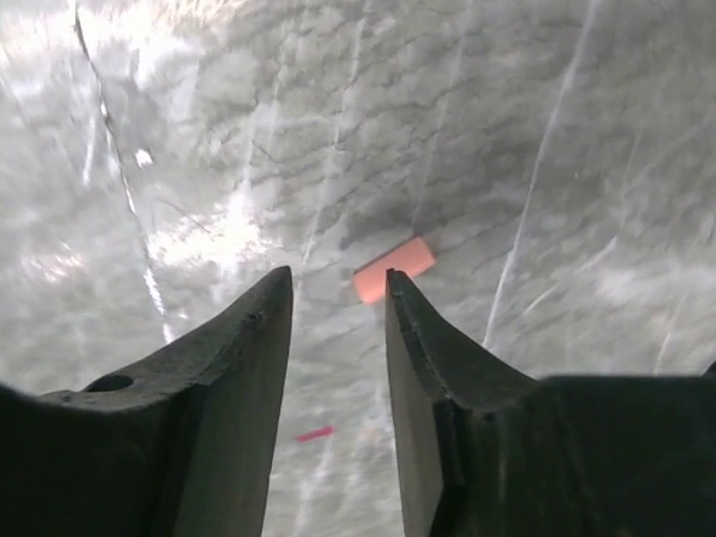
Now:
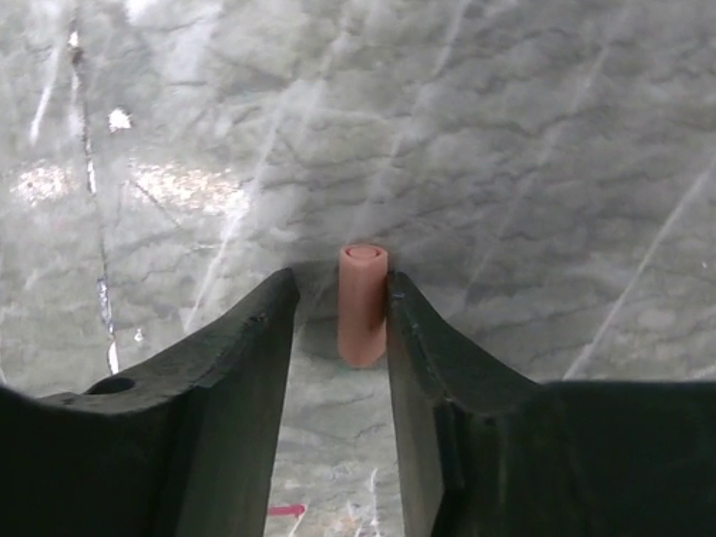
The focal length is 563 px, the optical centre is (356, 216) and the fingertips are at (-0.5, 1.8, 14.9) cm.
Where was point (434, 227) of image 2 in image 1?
[377, 186]
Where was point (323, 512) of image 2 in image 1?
[348, 428]
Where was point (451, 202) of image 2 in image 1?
[385, 167]
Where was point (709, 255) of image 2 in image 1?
[577, 167]
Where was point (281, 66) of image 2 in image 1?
[246, 97]
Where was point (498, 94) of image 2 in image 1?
[398, 85]
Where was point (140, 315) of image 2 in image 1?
[181, 297]
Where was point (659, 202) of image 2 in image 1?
[530, 136]
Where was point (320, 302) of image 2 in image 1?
[309, 259]
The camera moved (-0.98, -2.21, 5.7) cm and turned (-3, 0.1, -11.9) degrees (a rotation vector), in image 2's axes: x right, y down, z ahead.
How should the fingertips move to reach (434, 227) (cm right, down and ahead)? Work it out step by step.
Same point in image 1: (377, 186)
Lens distortion: small
Without the rotation = (377, 186) rotated by (3, -0.1, 11.9) degrees = (385, 161)
Parallax in y = 161 - 227 = -66 px
Pixels from centre = 161 - 216 = -55 px
Depth = (focal length * move down - pixels from centre * move ahead) / parallax = (563 * (-2.21) - (-55) * 5.7) / (-66) = (-1244.23 - (-313.5)) / (-66) = -930.73 / (-66) = 14.1 cm
Right of the camera = (x - centre x) * depth / focal length = (434 - 356) * 14.1 / 563 = 2.0 cm
Down from the camera = (y - centre y) * depth / focal length = (227 - 216) * 14.1 / 563 = 0.3 cm
From the fingertips = (right, down, depth) - fingertips = (2.0, 0.3, 14.1) - (-0.5, 1.8, 14.9) = (2.5, -1.5, -0.8) cm
Between the fingers? maybe
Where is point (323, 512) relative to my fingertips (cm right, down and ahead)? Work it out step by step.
Same point in image 1: (348, 428)
Lens distortion: small
Without the rotation = (348, 428) rotated by (3, -0.1, 11.9) degrees = (307, 389)
Parallax in y = 389 - 512 = -123 px
Pixels from centre = 389 - 216 = 173 px
Depth = (focal length * move down - pixels from centre * move ahead) / parallax = (563 * (-2.21) - 173 * 5.7) / (-123) = (-1244.23 - 986.1) / (-123) = -2230.33 / (-123) = 18.1 cm
Right of the camera = (x - centre x) * depth / focal length = (323 - 356) * 18.1 / 563 = -1.1 cm
Down from the camera = (y - centre y) * depth / focal length = (512 - 216) * 18.1 / 563 = 9.5 cm
From the fingertips = (right, down, depth) - fingertips = (-1.1, 9.5, 18.1) - (-0.5, 1.8, 14.9) = (-0.6, 7.7, 3.2) cm
Between the fingers? no
